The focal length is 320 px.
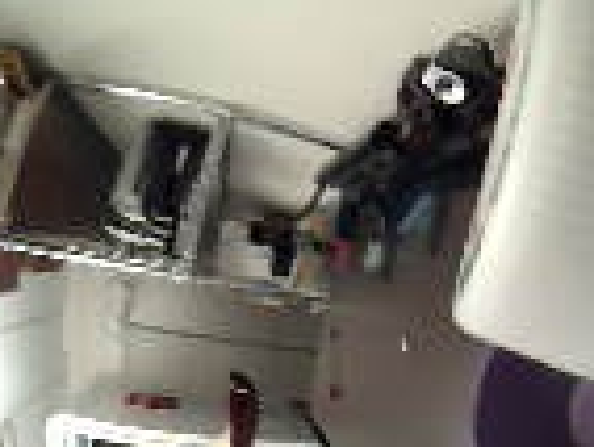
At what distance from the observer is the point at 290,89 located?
18.42 inches

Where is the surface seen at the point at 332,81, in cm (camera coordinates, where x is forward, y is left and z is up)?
(42.6, -5.1, 19.9)

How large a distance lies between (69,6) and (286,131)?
41.4 cm

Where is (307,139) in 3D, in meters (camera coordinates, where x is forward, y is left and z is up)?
(0.604, -0.021, 0.160)

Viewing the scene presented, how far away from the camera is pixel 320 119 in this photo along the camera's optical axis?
1.763 ft

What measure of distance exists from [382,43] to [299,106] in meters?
0.203

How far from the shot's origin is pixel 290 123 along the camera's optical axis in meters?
0.572

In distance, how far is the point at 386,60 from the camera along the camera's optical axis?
357 mm

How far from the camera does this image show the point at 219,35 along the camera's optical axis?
1.213ft

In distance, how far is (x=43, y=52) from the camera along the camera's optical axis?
0.427m

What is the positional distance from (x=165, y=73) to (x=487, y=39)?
0.463 metres

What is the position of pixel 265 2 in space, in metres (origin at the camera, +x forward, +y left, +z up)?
(0.302, 0.033, 0.240)

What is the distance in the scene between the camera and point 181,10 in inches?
12.87

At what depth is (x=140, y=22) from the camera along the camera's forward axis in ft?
1.162

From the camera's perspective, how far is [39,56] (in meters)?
0.439
